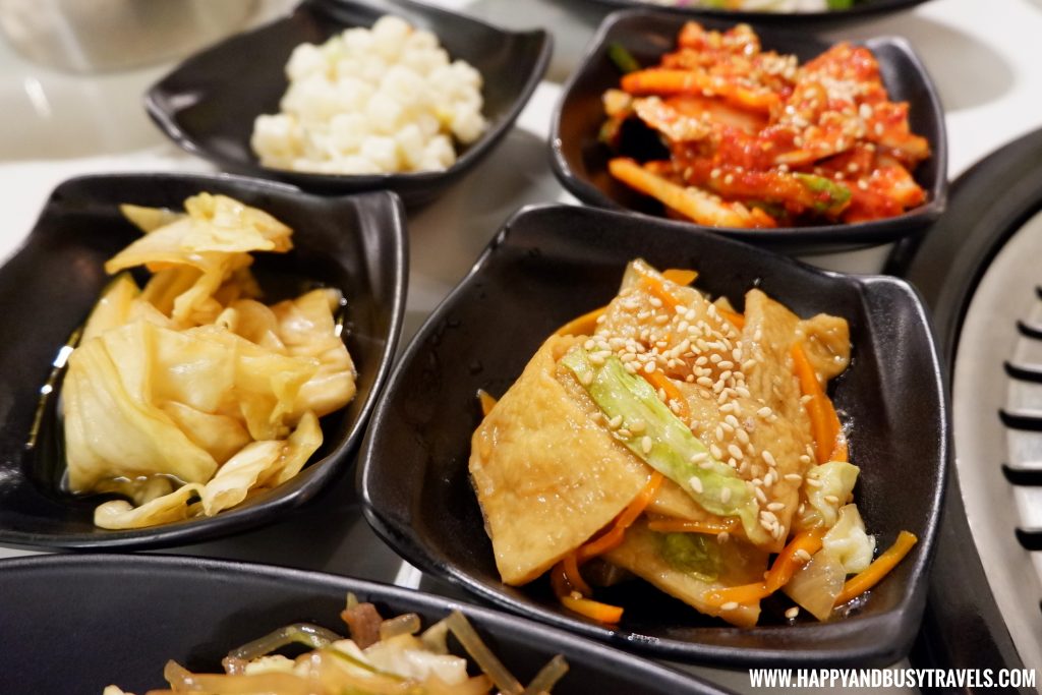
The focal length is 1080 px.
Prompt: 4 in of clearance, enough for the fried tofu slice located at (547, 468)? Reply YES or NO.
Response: YES

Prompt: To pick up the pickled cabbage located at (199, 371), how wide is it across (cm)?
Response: Best guess: 7.3 cm.

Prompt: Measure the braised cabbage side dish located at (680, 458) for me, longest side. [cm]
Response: That's around 8.8 cm.

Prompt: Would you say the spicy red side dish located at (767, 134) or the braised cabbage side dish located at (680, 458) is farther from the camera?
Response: It would be the spicy red side dish.

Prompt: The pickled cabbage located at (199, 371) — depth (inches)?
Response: Around 9.0 in.

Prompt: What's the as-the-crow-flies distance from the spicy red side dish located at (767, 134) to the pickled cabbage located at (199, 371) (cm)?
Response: ~15.6 cm

